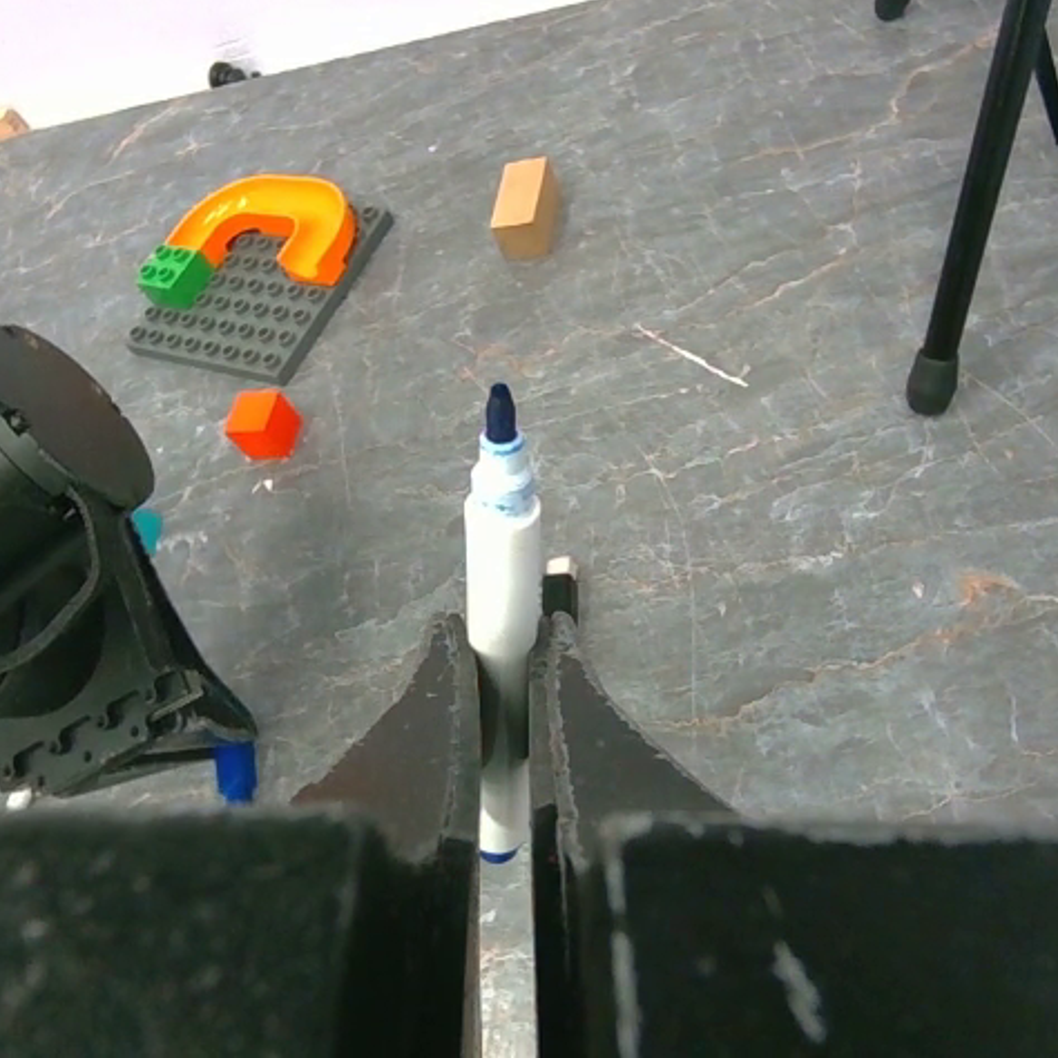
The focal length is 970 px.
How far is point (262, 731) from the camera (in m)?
0.417
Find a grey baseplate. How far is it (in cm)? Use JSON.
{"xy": [246, 331], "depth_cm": 54.5}
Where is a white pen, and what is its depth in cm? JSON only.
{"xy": [503, 498], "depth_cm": 11.0}
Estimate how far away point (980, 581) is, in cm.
35.1
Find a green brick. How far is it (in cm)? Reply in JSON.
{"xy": [175, 275], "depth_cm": 56.4}
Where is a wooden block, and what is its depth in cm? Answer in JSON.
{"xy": [530, 186], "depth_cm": 50.8}
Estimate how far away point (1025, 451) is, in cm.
37.1
